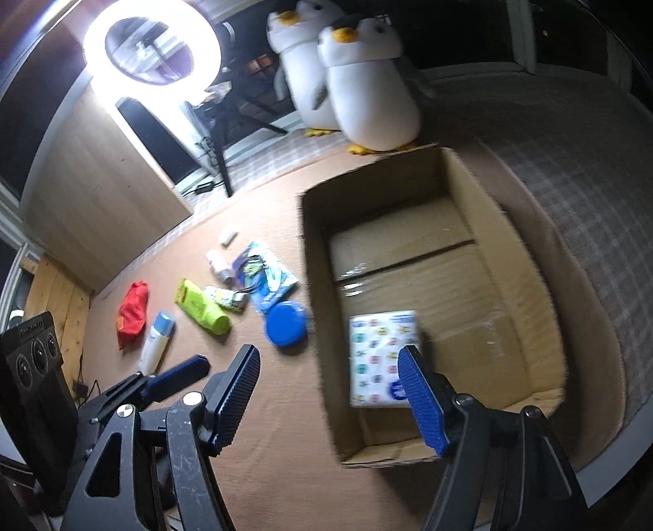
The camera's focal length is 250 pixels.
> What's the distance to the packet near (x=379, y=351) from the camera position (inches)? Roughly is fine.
The packet near (x=379, y=351) sits about 7 inches away.
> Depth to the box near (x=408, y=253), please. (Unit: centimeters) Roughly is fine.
25 centimeters from the camera.
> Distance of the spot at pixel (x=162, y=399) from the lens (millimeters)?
About 144 millimeters.
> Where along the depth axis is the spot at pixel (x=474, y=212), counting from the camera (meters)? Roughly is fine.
Close to 0.21 meters.
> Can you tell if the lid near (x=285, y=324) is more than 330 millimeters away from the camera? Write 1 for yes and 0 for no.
0
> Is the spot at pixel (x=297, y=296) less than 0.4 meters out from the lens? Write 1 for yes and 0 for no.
1
